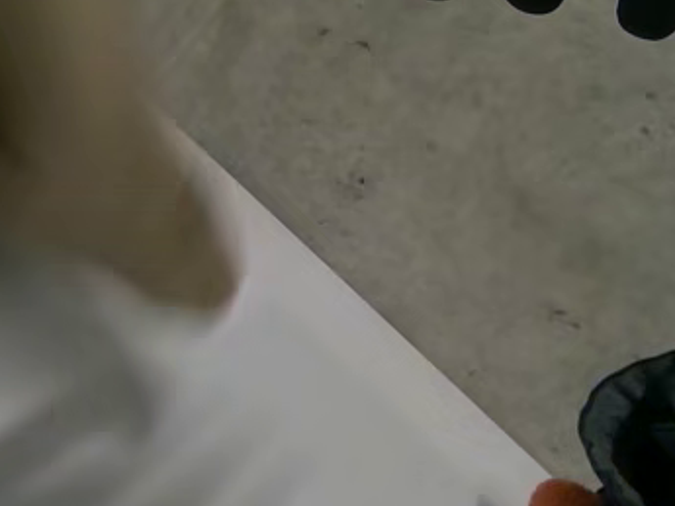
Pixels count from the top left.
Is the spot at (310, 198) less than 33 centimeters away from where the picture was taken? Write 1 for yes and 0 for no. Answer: 0
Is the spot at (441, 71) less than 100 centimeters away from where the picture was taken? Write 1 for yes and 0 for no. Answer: 1
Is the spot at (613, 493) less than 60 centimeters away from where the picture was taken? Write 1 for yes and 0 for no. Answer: 1
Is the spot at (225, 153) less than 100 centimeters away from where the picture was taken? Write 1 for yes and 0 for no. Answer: 1
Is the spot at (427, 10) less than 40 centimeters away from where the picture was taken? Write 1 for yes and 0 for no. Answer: 0
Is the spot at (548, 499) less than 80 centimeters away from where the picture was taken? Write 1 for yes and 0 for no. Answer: 1
